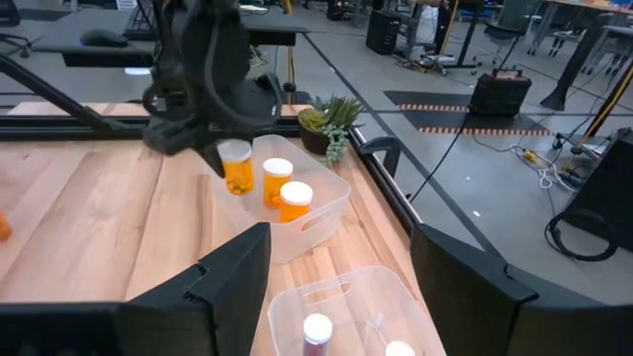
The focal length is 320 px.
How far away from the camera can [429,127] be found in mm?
2897

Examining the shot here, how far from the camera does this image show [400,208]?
21.11 inches

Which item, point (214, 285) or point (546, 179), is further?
point (546, 179)

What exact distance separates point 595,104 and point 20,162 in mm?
5072

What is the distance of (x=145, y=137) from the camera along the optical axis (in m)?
0.38

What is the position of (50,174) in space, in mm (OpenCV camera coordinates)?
(-438, -9, 531)

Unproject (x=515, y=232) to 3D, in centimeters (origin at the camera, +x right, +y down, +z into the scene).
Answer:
(116.2, 30.5, 183.6)

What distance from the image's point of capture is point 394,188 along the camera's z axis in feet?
1.90

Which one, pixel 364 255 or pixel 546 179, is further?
pixel 546 179

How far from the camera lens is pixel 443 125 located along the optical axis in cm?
297.4

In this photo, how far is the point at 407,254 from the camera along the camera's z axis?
47.2 cm

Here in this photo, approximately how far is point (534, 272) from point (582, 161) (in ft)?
4.89

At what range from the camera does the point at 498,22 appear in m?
4.45

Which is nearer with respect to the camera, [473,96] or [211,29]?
[211,29]

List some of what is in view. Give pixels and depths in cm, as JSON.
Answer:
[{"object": "orange medicine bottle", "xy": [235, 170], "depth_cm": 42.0}]

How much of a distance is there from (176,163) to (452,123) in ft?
9.60

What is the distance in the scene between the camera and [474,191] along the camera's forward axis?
213.7 cm

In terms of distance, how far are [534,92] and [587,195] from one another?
2718 millimetres
